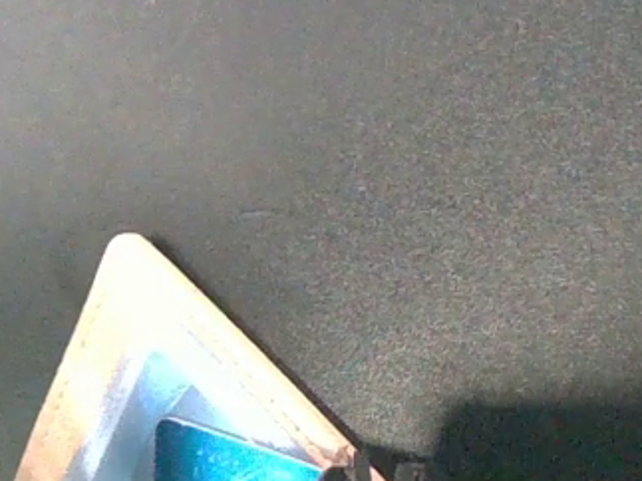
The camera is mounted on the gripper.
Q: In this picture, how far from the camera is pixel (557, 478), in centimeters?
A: Approx. 9.0 cm.
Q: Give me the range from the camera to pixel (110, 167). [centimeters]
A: Approx. 14.8 cm.
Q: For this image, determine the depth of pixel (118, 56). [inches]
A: Approx. 5.7 in.
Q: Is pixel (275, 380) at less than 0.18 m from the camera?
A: Yes.
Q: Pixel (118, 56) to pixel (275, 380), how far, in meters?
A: Approx. 0.069 m.
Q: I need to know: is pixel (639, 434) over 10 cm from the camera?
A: No.
